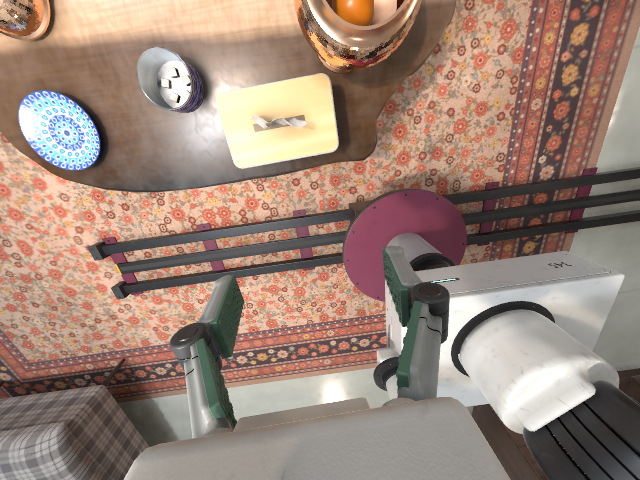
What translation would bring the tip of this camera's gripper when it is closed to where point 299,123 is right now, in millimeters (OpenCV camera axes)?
(-30, -233, 247)

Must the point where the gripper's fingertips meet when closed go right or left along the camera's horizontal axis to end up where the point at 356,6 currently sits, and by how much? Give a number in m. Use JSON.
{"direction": "right", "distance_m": 0.061}

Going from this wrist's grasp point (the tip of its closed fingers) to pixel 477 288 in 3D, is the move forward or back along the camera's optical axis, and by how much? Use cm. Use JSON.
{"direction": "forward", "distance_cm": 24.1}

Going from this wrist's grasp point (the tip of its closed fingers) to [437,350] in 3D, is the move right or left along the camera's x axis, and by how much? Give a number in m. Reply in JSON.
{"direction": "right", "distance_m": 0.050}

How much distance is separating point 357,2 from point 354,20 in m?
0.020

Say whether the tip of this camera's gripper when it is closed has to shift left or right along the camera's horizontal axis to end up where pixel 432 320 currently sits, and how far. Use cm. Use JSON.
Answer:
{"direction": "right", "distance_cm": 5.4}

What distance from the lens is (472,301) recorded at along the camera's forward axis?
388 mm

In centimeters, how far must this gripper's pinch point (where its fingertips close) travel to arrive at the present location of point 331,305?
115.6

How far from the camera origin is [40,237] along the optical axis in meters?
1.043

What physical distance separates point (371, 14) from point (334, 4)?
0.059 metres

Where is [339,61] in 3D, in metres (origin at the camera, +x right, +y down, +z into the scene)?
(0.030, -0.271, 0.346)

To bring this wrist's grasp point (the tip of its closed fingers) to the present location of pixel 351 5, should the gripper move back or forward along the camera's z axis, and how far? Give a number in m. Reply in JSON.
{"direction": "forward", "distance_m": 0.185}

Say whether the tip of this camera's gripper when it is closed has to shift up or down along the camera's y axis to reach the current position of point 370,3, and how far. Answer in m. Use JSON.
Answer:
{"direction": "up", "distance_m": 0.387}

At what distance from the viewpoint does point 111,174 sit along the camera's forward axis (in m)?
0.561

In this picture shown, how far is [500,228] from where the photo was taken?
3.709ft

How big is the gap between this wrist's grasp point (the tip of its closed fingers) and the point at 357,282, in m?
0.784

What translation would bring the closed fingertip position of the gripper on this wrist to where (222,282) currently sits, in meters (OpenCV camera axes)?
(-0.057, 0.000, -0.009)

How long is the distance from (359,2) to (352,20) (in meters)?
0.021

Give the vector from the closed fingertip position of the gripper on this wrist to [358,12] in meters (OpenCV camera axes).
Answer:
(0.065, -0.373, 0.190)

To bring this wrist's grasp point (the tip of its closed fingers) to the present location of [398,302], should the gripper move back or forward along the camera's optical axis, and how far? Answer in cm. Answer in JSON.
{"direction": "back", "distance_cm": 3.9}
